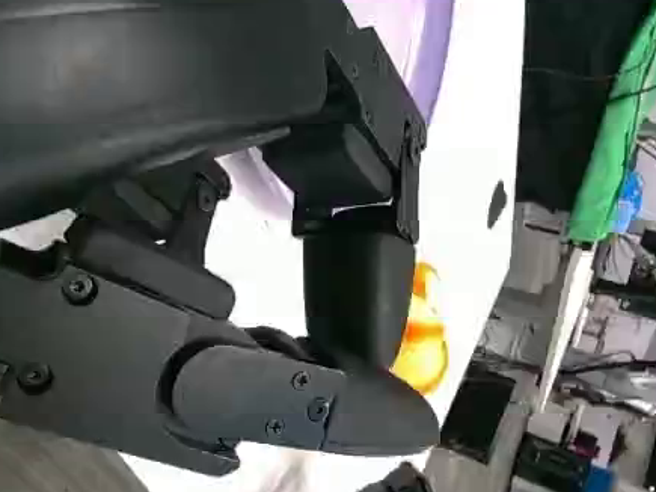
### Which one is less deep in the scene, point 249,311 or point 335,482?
point 249,311

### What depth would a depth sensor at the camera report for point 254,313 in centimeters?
30.2

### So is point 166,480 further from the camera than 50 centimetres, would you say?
No.

